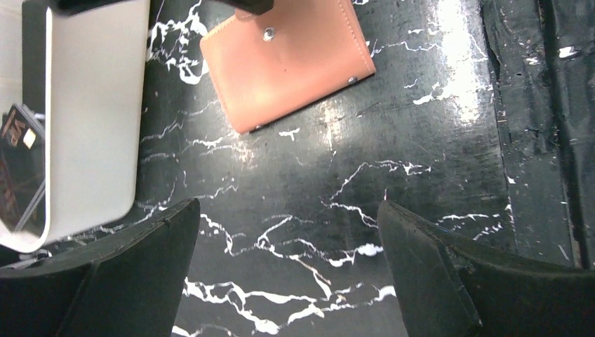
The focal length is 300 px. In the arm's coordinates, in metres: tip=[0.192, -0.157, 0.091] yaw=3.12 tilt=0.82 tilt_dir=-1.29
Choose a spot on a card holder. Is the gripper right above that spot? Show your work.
Card holder: pixel (285, 55)
Spot straight below the gripper: (320, 185)
Error right in the image: about -0.020 m
Error up in the image: about 0.088 m
Image right, in the arm's axes = (cos(yaw), sin(yaw)) = (cos(3.12), sin(3.12)) = (-1.000, 0.022)
Image up, in the arm's axes = (-sin(yaw), cos(yaw)) = (-0.022, -1.000)
Move = error right * image right + error up * image up = -0.020 * (-1.000, 0.022) + 0.088 * (-0.022, -1.000) = (0.018, -0.088) m
Target = tip + move = (0.192, -0.157) + (0.018, -0.088) = (0.210, -0.245) m
Distance to move = sqrt(0.018^2 + (-0.088)^2) = 0.090 m
Lined up (within 0.02 m)? 0.090 >= 0.02, so no
